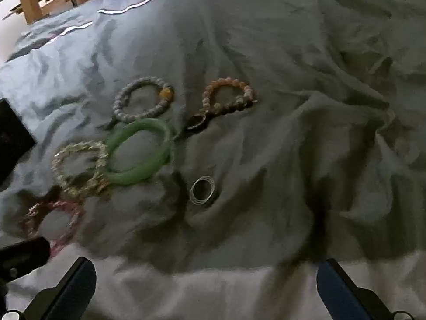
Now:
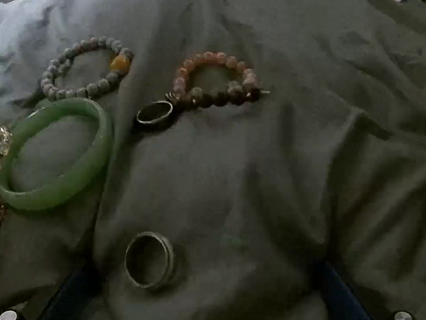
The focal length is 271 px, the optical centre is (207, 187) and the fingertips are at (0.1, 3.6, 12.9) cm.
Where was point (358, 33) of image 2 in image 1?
[315, 45]
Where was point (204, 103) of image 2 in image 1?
[223, 112]
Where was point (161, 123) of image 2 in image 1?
[200, 126]
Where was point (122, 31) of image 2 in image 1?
[159, 69]
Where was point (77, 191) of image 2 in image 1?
[158, 167]
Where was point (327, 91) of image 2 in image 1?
[295, 91]
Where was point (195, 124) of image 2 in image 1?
[219, 124]
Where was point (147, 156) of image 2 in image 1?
[194, 145]
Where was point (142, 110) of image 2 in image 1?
[187, 121]
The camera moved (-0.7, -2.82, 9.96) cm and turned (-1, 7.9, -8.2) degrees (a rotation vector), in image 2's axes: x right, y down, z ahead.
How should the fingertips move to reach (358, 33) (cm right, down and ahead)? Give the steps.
In image 1: (315, 45)
Lens distortion: too large to triangulate
Depth ≈ 15.1 cm
Right of the camera ≈ 11.1 cm
Down from the camera ≈ -11.3 cm
Offset = (right, down, depth) - fingertips = (11.1, -11.3, 15.1) - (0.1, 3.6, 12.9) = (11.0, -14.9, 2.2) cm
Between the fingers? no
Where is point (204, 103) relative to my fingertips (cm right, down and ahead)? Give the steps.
In image 1: (223, 112)
Lens distortion: small
Corrected for the turn = (223, 112) rotated by (1, -7.9, 8.2) degrees = (197, 107)
Parallax in x = 197 - 204 = -7 px, too small to triangulate
Depth ≈ 12.9 cm
Right of the camera = (x - centre x) × depth / focal length = (204 - 207) × 12.9 / 271 = -0.1 cm
Down from the camera = (y - centre y) × depth / focal length = (103 - 187) × 12.9 / 271 = -4.0 cm
Offset = (right, down, depth) - fingertips = (-0.1, -4.0, 12.9) - (0.1, 3.6, 12.9) = (-0.2, -7.6, 0.0) cm
Between the fingers? no
